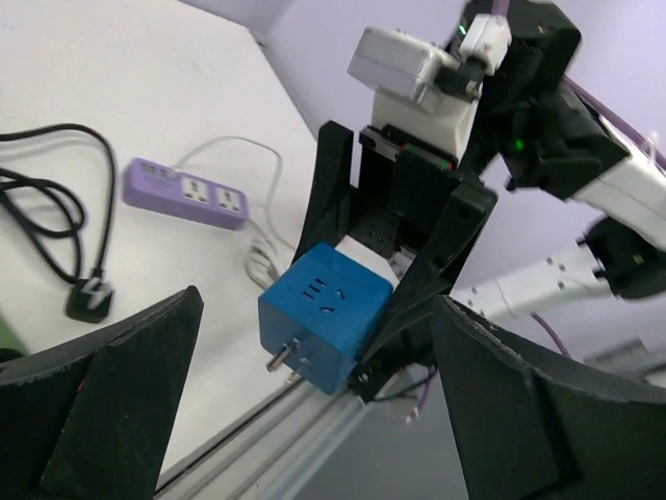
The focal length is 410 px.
If someone looks at a mirrored copy of this photo, which side, left or right, should they search for the purple power strip located at (186, 193)?
right
Suppose the image is rotated 180 degrees. Which of the plug located at (328, 313) or the purple power strip located at (186, 193) would end up nearer the bottom edge?
the purple power strip
Gripper's trailing side when heading for the purple power strip located at (186, 193), camera view: left or right?
right
Which would a lidar pulse from the camera bounce back from later: the purple power strip located at (186, 193) or the plug located at (328, 313)?
the purple power strip
